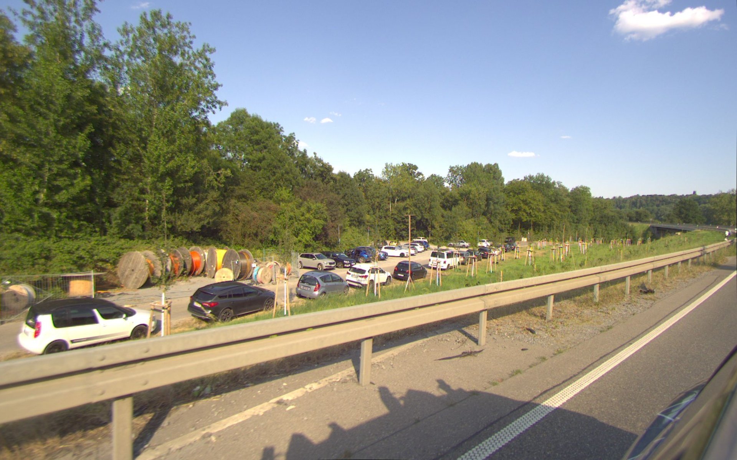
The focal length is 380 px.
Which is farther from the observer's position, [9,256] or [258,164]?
[258,164]

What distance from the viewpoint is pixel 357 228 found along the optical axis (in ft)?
221

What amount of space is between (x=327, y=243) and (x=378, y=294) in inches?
1178

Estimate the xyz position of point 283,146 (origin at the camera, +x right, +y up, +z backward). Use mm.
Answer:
(-11125, 10550, -52649)

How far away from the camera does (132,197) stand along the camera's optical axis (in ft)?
104

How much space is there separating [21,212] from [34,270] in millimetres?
6087

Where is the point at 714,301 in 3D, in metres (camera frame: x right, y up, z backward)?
(7.20, -1.50, -7.82)

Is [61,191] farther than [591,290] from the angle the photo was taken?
Yes

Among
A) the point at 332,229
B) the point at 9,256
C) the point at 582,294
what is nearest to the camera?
the point at 582,294

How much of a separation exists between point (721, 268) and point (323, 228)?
36.8m

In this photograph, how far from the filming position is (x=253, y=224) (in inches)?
1532

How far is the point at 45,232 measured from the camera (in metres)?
25.7

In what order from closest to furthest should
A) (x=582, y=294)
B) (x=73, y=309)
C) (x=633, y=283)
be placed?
1. (x=582, y=294)
2. (x=633, y=283)
3. (x=73, y=309)

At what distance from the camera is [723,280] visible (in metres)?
11.0

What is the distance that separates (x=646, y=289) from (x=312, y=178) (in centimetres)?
5345

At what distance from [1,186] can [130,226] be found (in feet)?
24.1

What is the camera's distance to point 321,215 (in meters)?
45.2

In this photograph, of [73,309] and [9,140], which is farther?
[9,140]

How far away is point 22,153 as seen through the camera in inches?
936

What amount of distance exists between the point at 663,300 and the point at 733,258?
605 inches

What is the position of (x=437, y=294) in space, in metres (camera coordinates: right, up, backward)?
(4.23, -3.79, -21.88)

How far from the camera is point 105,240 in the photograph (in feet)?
87.0

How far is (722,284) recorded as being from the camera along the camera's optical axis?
393 inches
